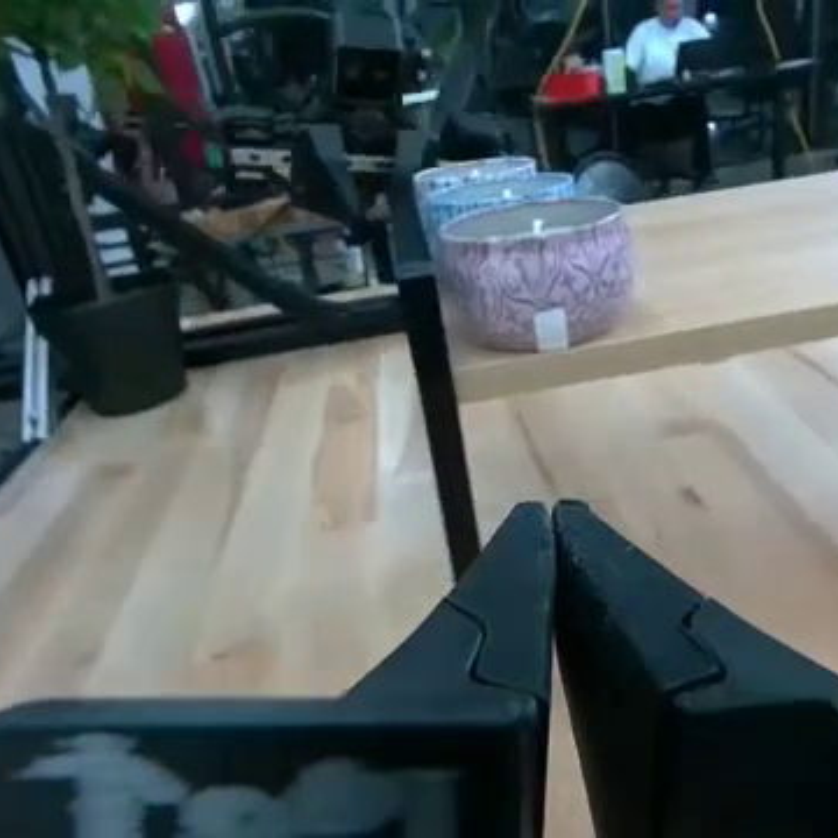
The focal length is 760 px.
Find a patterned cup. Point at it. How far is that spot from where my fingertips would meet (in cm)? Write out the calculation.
Where the fingertips would meet: pixel (564, 545), depth ≈ 10.9 cm
Patterned cup: pixel (534, 257), depth ≈ 21.3 cm
Forward = object depth - fingertip depth = 21.3 - 10.9 = 10.4 cm
Right of the fingertips ≈ 0.2 cm
Down from the fingertips ≈ -6.3 cm
Straight-line distance = √(forward² + right² + down²) = √(10.4² + 0.2² + (-6.3)²) = 12.2 cm
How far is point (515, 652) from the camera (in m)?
0.065
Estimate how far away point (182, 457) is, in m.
0.546
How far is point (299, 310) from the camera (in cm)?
72.0
